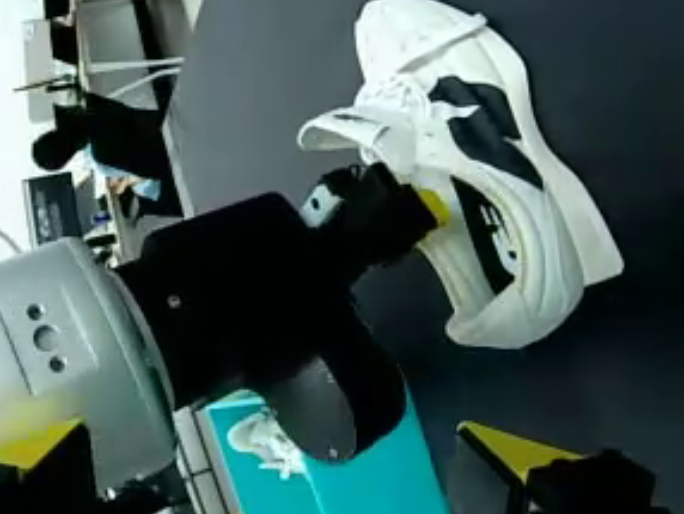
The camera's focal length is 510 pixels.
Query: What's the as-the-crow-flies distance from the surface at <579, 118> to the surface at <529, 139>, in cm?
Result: ~4 cm.
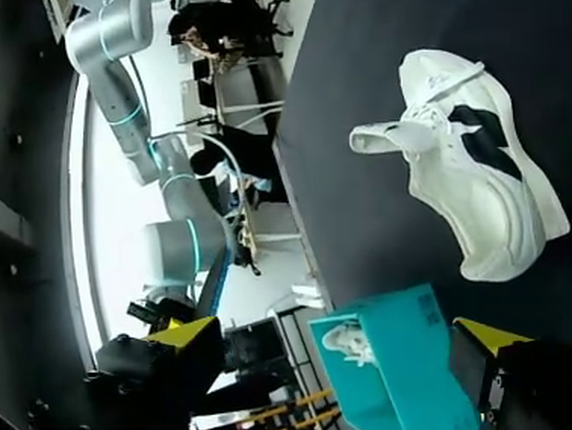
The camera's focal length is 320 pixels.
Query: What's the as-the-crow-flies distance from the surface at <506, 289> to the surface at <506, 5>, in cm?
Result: ~34 cm.
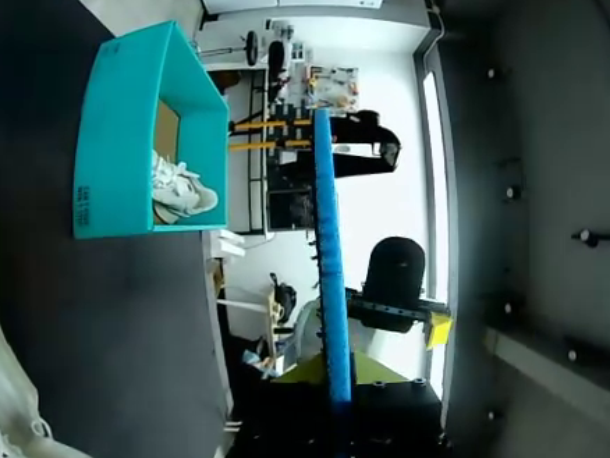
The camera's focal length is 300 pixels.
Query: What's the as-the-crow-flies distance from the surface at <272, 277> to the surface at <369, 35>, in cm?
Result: ~301 cm.
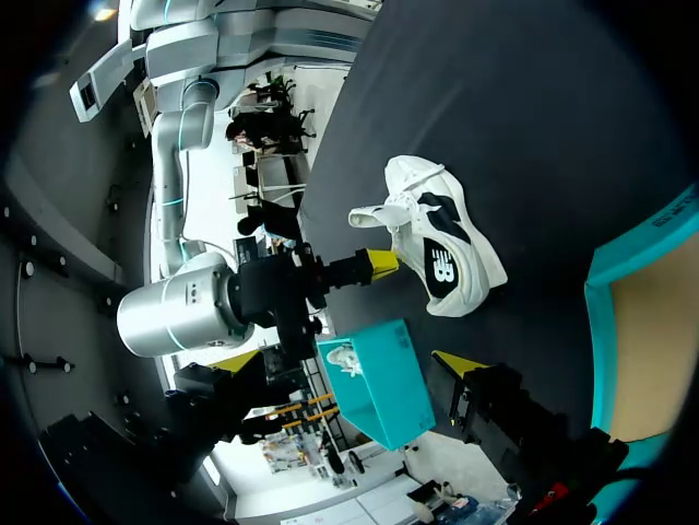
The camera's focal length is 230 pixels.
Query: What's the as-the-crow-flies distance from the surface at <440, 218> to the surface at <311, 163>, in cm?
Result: ~323 cm.
